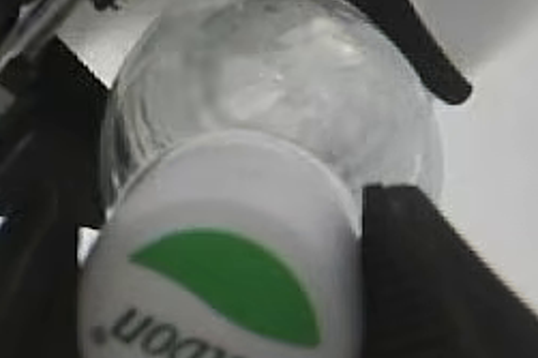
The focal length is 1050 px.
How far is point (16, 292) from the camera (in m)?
0.09
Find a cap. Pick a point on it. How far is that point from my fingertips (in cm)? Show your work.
Where the fingertips would meet: at (223, 267), depth ≈ 12.1 cm
Cap: at (221, 279), depth ≈ 10.8 cm
Ahead = object depth - fingertip depth = 10.8 - 12.1 = -1.3 cm
Right of the fingertips ≈ 0.0 cm
Down from the fingertips ≈ -0.2 cm
Straight-line distance = √(ahead² + right² + down²) = √((-1.3)² + 0.0² + (-0.2)²) = 1.3 cm
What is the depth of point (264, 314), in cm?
10.8
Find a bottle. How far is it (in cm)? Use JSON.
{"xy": [264, 101], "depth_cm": 17.3}
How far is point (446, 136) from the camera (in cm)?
28.6
